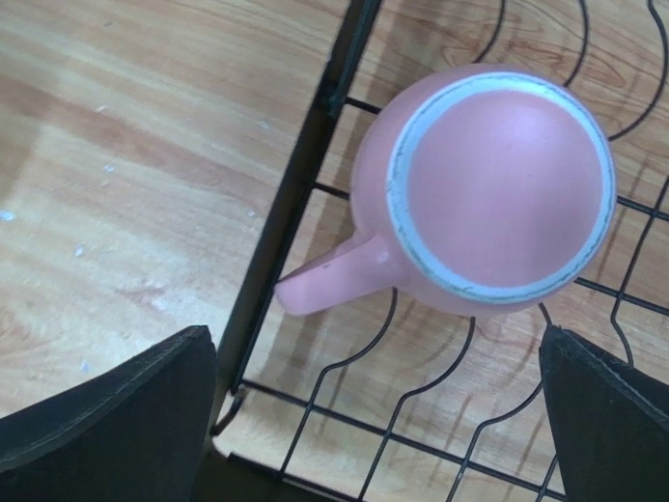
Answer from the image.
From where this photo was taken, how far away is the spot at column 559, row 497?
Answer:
About 27.0 centimetres from the camera.
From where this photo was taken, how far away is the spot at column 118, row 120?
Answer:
About 29.3 centimetres from the camera.
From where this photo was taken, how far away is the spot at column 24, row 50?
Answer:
About 29.5 centimetres from the camera.
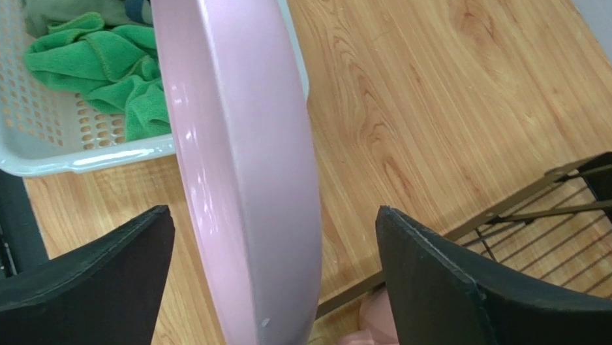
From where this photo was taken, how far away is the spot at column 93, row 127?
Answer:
About 41.6 centimetres from the camera.
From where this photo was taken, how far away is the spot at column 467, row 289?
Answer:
About 8.1 centimetres from the camera.
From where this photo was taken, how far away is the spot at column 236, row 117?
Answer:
About 8.6 centimetres from the camera.
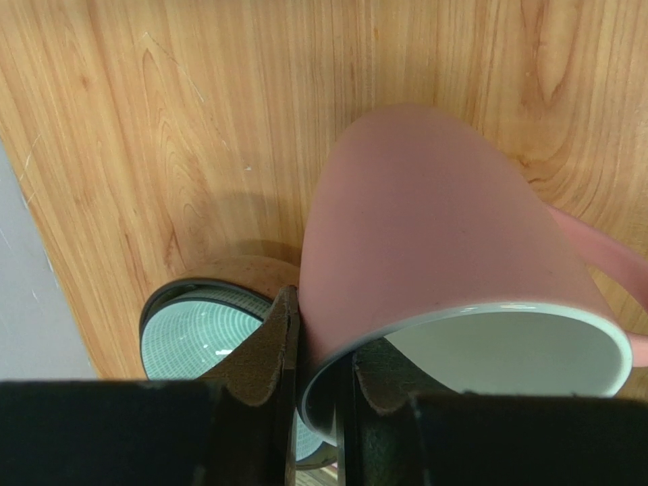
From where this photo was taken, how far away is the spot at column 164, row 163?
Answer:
About 26.3 centimetres from the camera.
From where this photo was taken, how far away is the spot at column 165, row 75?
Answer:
About 23.4 centimetres from the camera.
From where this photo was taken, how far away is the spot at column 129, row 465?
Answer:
About 3.0 centimetres from the camera.
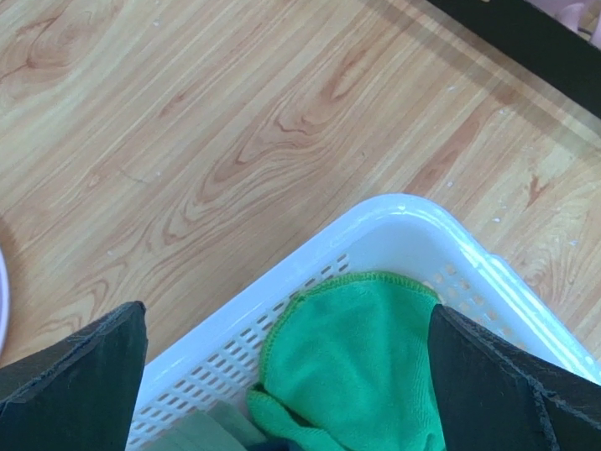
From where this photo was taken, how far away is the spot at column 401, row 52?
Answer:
About 41.8 centimetres from the camera.
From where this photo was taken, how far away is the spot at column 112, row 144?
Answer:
About 39.9 centimetres from the camera.
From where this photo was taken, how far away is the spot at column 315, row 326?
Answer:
About 30.6 centimetres from the camera.
